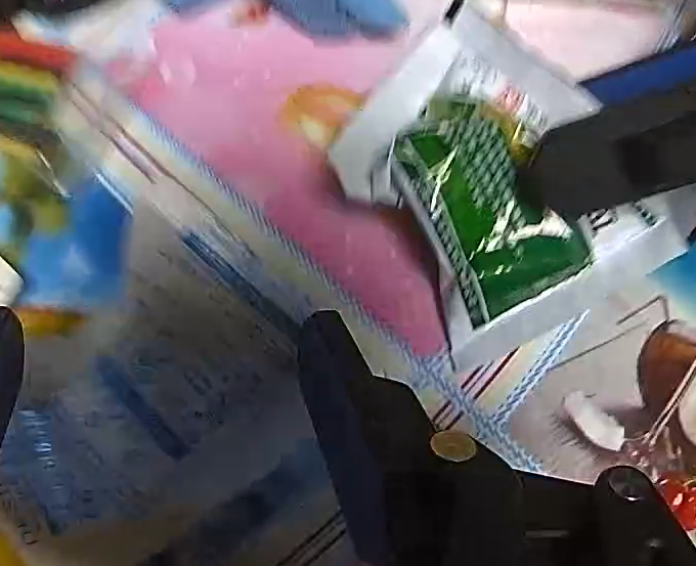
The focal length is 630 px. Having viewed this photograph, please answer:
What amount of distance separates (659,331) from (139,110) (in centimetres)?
14.6

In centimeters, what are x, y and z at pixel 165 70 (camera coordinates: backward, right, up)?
(-16.3, -5.0, 5.9)

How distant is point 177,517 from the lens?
0.128 m

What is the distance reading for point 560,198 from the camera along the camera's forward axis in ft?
0.380

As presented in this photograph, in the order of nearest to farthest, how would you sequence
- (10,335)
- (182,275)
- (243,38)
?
(10,335) → (182,275) → (243,38)

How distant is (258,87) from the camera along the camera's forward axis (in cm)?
16.0

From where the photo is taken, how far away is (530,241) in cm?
12.2

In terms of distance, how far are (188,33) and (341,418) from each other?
124mm

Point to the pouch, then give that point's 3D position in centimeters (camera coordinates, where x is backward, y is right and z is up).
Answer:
[155,406], at (-13.5, -4.2, -2.9)

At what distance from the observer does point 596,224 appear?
12.0cm

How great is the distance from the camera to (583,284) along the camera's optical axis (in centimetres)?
12.6

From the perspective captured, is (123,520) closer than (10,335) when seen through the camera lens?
No

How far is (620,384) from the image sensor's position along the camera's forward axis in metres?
0.135

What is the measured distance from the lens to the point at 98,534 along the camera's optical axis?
4.97 inches

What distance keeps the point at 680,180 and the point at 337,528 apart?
0.093m

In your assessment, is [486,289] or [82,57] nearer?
[486,289]

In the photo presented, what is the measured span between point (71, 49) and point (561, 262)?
0.484 feet

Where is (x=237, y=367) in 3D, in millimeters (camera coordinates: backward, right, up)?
(-138, -24, -19)
